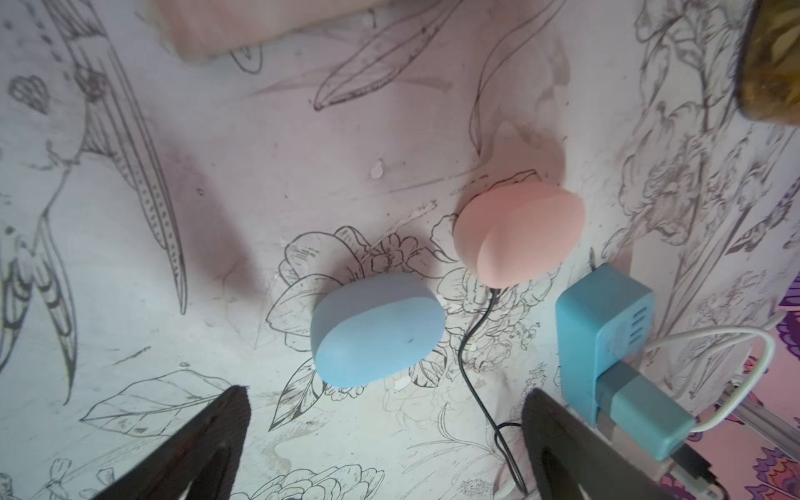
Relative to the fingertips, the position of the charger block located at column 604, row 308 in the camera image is higher.
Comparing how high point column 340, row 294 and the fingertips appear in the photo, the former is higher.
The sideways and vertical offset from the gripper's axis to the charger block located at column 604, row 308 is 5 in right and 1 in down.
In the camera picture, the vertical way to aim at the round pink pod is up.
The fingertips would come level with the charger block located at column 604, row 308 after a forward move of 3 in.
